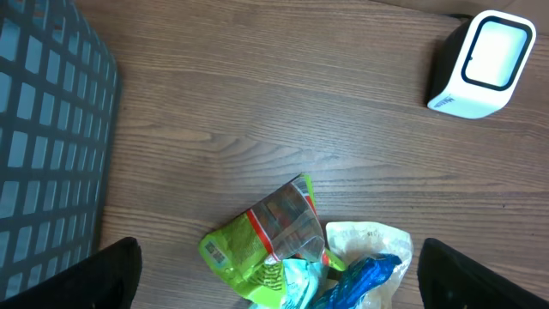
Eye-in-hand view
### You're looking through the wrist camera. How would you move to aim straight at the blue packet at <366, 274> (mm)?
Correction is 94 millimetres to the right and 164 millimetres down.

### how far left right up down to get on the grey basket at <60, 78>
Use mm.
I'd say 192 millimetres to the left and 26 millimetres up.

### What is the depth gap between the gripper fingertips and the grey basket, along the approach direction only (mm)?
180 millimetres or so.

### Give me the range from the camera to the blue packet at <366, 274>. Use mm.
Around 287 millimetres.

